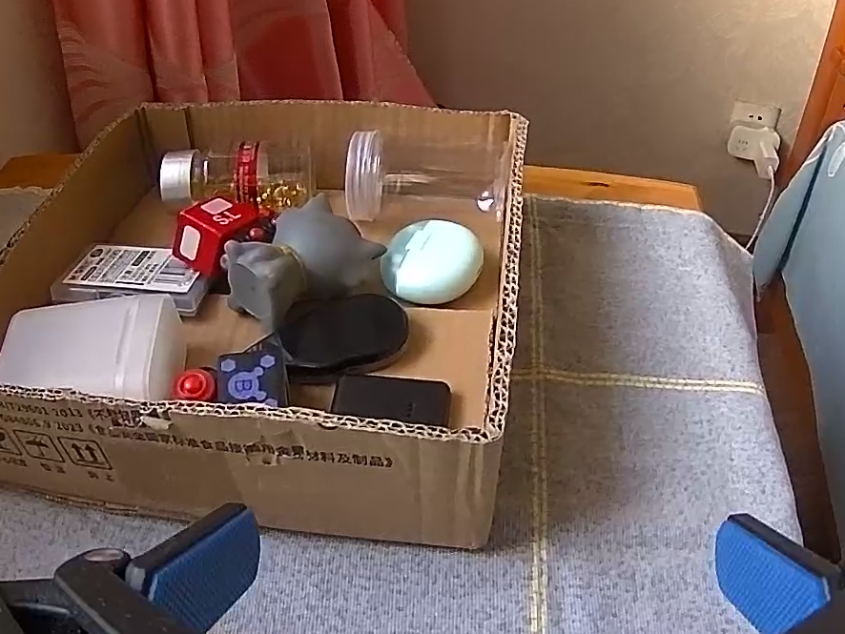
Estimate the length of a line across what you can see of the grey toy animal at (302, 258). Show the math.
Real size ≈ 7.1 cm
Edge pixels: (230, 296), (357, 230)
Apparent size = sqrt((357 - 230)^2 + (296 - 230)^2) = 143 px
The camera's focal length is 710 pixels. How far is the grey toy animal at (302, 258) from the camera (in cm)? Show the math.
Depth = focal length * real size / apparent size = 710 * 7.1 / 143 = 35.3 cm
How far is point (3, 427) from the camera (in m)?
0.239
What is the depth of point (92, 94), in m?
0.547
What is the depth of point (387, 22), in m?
0.949
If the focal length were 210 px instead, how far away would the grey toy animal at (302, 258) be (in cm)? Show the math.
Depth = focal length * real size / apparent size = 210 * 7.1 / 143 = 10.4 cm
